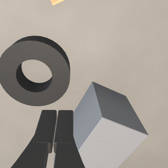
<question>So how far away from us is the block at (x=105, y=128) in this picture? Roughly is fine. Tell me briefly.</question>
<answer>12 centimeters.</answer>
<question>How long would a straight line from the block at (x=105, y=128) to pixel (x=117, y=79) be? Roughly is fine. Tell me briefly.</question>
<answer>I get 6 centimeters.</answer>
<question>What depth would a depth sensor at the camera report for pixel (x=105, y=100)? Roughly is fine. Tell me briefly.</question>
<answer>About 14 centimeters from the camera.</answer>
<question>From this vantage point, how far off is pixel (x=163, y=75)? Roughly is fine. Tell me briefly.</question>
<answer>17 centimeters, roughly.</answer>
